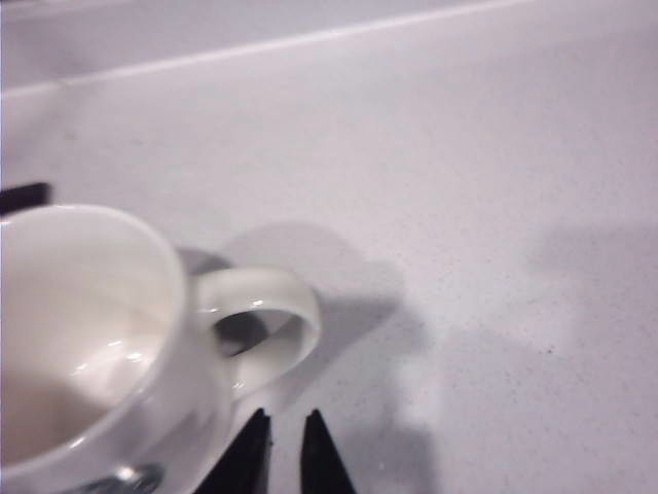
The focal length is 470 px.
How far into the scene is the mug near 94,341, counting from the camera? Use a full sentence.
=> Along the camera's viewing axis, the mug near 94,341 is 0.204 meters out.
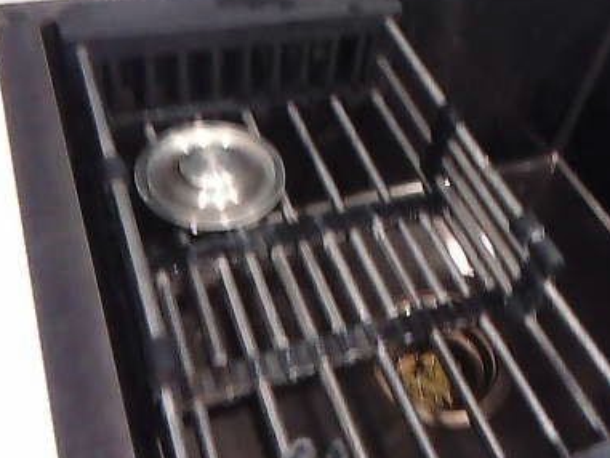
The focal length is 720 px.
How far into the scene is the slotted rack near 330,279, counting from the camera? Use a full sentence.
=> Along the camera's viewing axis, the slotted rack near 330,279 is 0.427 meters out.
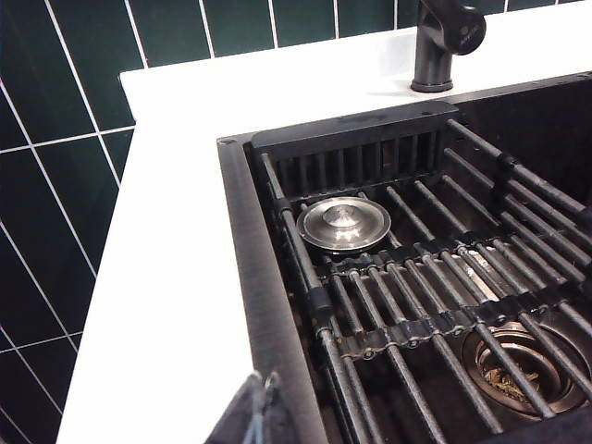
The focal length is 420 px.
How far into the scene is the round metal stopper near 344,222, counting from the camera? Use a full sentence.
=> Along the camera's viewing axis, the round metal stopper near 344,222 is 0.377 meters out.
